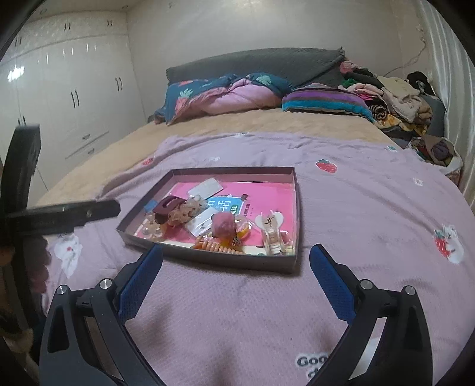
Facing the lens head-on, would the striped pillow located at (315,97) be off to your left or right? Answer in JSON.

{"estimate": "left"}

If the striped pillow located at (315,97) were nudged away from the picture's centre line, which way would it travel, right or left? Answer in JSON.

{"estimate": "right"}

